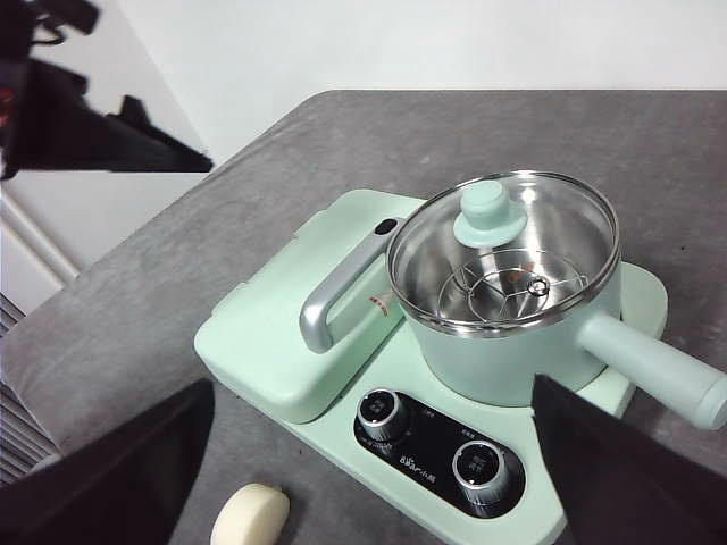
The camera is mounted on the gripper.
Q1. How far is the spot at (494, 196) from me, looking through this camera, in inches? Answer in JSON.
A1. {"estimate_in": 12.7}

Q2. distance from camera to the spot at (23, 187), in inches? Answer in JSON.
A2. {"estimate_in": 51.8}

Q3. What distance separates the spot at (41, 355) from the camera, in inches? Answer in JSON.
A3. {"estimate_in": 28.0}

